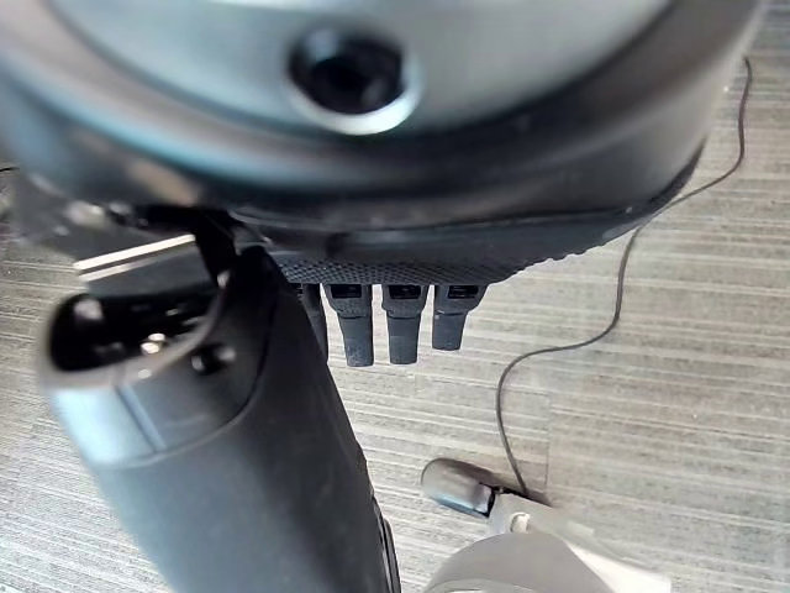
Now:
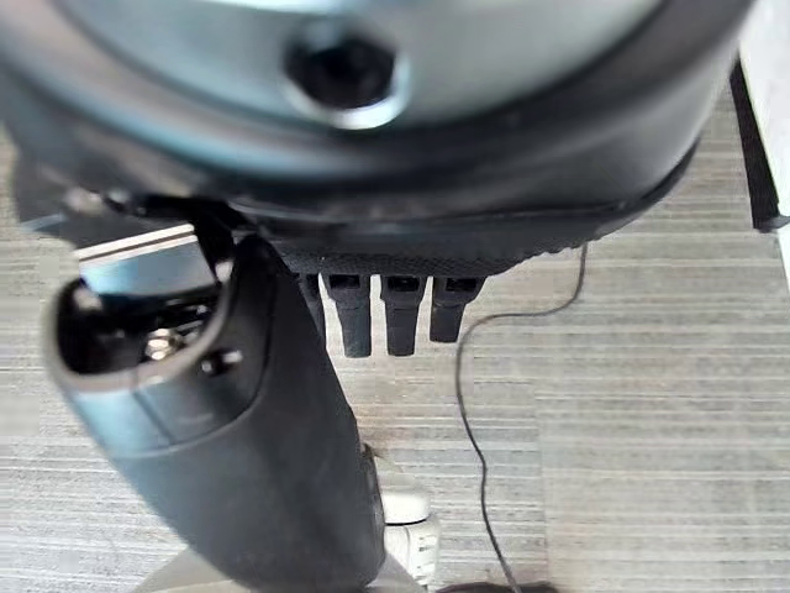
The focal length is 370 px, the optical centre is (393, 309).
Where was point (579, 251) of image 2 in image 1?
[619, 265]
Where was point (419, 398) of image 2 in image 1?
[434, 393]
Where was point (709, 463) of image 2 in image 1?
[734, 507]
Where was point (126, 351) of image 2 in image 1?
on the gripper
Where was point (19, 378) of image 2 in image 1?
hidden
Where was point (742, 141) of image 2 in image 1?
out of view
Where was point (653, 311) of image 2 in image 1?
[694, 338]
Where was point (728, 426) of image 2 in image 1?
[763, 472]
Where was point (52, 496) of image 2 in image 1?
hidden
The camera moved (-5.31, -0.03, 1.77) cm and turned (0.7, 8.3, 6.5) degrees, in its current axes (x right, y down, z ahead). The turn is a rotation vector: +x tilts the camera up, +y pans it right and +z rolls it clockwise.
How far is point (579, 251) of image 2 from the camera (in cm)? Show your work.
Match in image 1: (619, 265)
Lens distortion: small
Corrected for the turn = (619, 265) rotated by (-0.7, -8.3, -6.5) degrees = (545, 252)
Disparity in x = 545 - 579 = -34 px
Pixels from centre = 545 - 393 = 152 px
Depth = (focal length * move right - pixels from centre * move ahead) / disparity = (370 * (-5.31) - 152 * 1.77) / (-34) = (-1964.7 - 269.04) / (-34) = -2233.74 / (-34) = 65.7 cm
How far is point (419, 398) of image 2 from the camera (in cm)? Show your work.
Match in image 1: (434, 393)
Lens distortion: small
Corrected for the turn = (434, 393) rotated by (-0.7, -8.3, -6.5) degrees = (390, 395)
Disparity in x = 390 - 419 = -29 px
Pixels from centre = 390 - 393 = -3 px
Depth = (focal length * move right - pixels from centre * move ahead) / disparity = (370 * (-5.31) - (-3) * 1.77) / (-29) = (-1964.7 - (-5.31)) / (-29) = -1959.39 / (-29) = 67.6 cm
